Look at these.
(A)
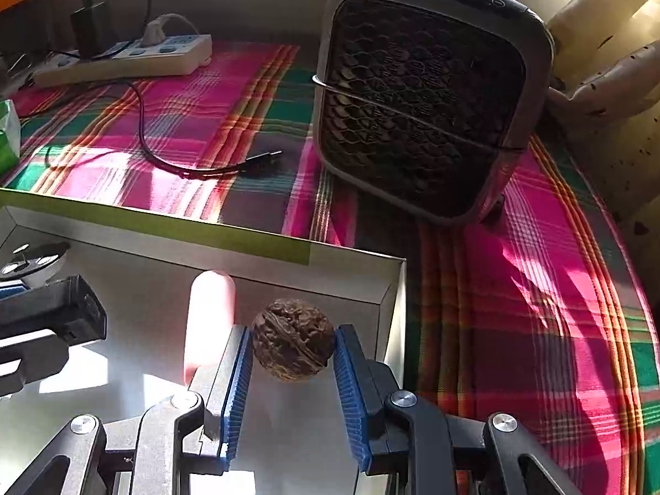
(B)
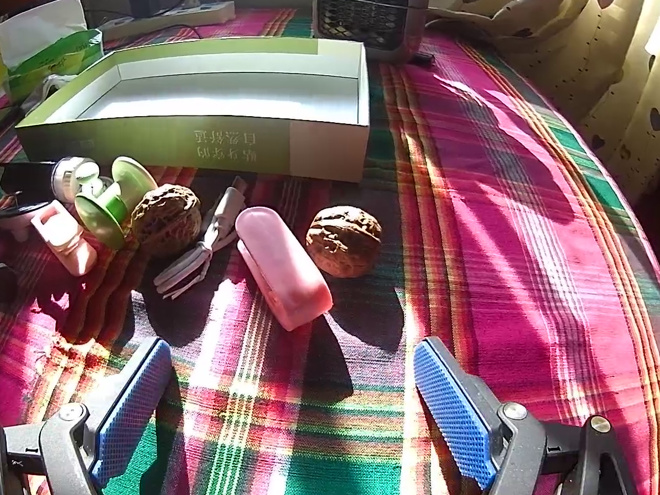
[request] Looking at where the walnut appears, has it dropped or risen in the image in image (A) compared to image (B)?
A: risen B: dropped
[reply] B: dropped
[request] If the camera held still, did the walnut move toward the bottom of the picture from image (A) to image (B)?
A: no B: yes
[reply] A: no
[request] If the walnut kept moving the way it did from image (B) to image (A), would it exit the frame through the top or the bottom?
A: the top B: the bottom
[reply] B: the bottom
